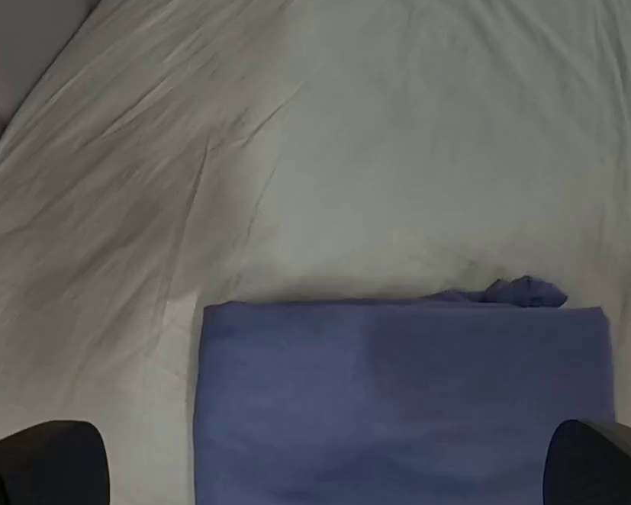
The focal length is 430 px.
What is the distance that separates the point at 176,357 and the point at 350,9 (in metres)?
0.341

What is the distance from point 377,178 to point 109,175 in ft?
0.630

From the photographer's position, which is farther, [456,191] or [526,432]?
[456,191]

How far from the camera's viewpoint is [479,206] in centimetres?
29.6

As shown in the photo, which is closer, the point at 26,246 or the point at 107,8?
the point at 26,246

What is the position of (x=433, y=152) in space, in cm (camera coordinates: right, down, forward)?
(8.9, -7.5, 31.1)

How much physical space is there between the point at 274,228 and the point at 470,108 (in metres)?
0.193

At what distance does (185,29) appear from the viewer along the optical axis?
1.147 ft

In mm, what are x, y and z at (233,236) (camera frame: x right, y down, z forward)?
(-53, -10, 275)

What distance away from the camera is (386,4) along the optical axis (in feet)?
1.247

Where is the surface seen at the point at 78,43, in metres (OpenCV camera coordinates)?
(-0.226, -0.194, 0.339)

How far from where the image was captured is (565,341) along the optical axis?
21.3cm

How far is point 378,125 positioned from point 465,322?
0.562 ft

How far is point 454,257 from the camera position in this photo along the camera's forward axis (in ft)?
0.917

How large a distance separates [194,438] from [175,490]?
1.73 inches

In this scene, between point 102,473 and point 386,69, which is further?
point 386,69

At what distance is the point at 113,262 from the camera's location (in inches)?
10.31

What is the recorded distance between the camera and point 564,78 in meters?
0.361

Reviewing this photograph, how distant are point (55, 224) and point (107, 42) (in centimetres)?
18.8

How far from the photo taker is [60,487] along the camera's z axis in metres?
0.070

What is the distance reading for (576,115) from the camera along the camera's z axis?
13.44 inches

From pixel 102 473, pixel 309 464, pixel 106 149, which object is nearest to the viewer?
pixel 102 473

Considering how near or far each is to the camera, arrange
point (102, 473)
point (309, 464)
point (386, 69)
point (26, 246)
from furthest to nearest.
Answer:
point (386, 69) > point (26, 246) > point (309, 464) > point (102, 473)
